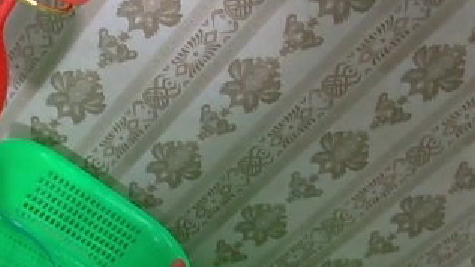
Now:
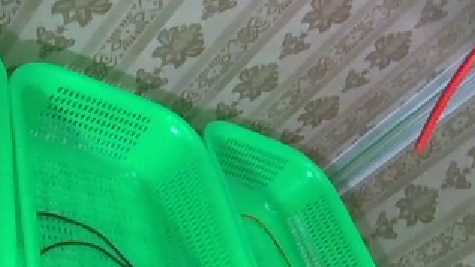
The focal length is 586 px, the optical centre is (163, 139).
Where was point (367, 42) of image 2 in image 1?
out of view
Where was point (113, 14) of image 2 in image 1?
[285, 239]
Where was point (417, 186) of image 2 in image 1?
out of view
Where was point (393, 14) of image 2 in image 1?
out of view
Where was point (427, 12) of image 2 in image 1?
out of view
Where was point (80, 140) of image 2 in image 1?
out of view
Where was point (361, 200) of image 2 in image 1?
out of view
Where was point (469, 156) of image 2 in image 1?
out of view
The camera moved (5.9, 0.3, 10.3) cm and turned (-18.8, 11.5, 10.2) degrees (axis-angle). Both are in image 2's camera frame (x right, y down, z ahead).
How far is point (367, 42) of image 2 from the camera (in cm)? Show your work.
Same point in image 1: out of view, so can't triangulate
Depth by eye ≈ 79.3 cm
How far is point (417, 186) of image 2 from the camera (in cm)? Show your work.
Same point in image 1: out of view, so can't triangulate
Depth by eye ≈ 90.4 cm
